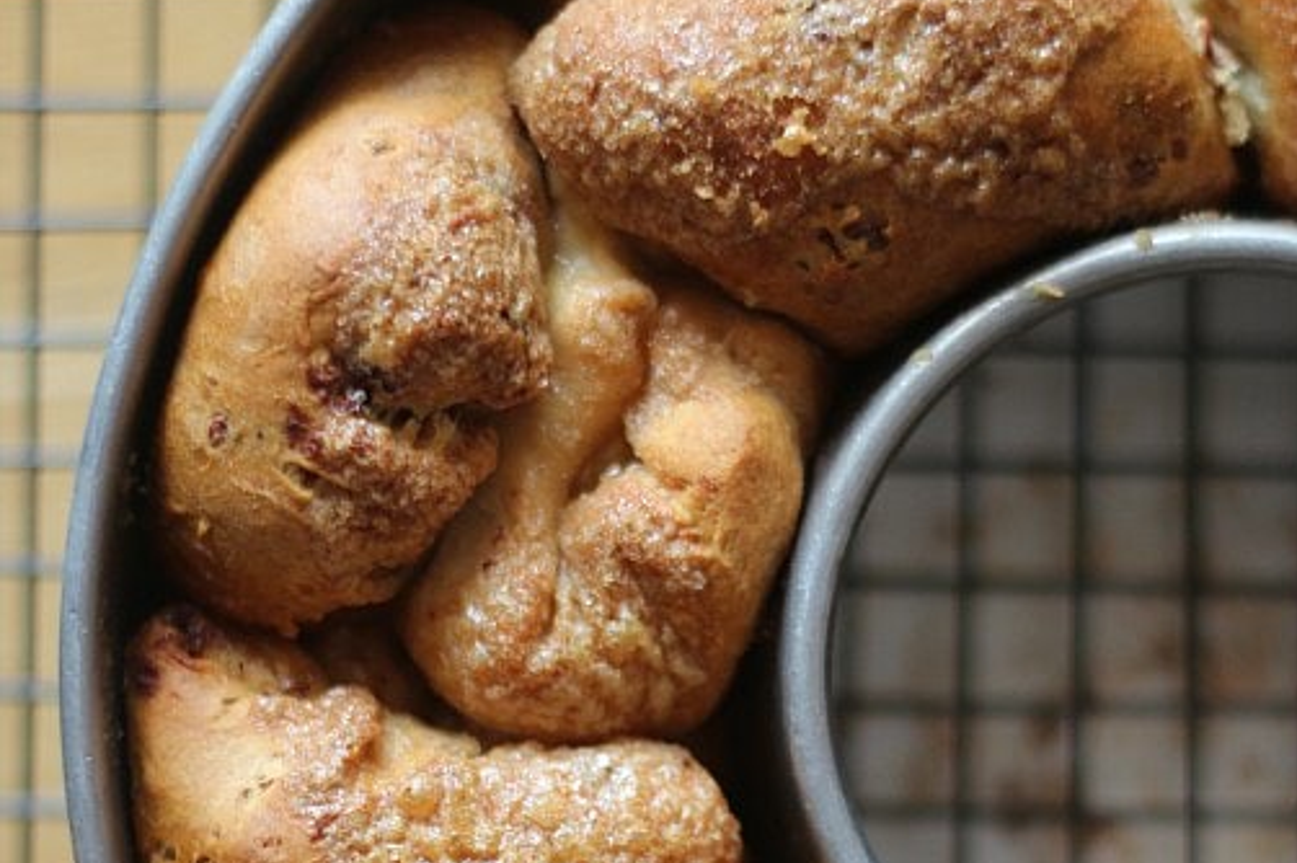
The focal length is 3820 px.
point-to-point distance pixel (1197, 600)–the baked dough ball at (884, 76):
12.4cm
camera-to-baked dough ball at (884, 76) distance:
40.3cm
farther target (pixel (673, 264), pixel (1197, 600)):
pixel (1197, 600)
